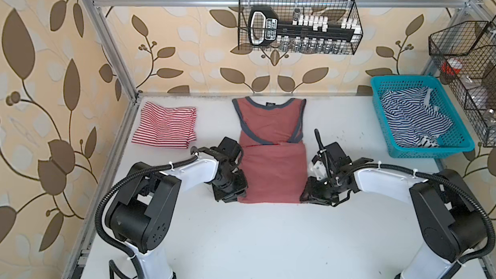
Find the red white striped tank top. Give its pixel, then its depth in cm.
(158, 125), 111.2 cm
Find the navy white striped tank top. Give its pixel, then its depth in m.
(413, 120), 1.106 m
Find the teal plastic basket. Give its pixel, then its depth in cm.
(417, 119), 110.3 cm
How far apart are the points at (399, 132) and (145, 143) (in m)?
0.92
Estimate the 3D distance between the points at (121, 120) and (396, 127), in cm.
107.5
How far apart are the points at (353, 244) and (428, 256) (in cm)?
31.5
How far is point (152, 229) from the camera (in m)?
0.48
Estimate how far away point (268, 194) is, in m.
0.93
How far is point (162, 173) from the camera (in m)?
0.53
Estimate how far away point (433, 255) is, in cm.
53.3
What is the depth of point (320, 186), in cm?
83.5
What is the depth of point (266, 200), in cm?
92.5
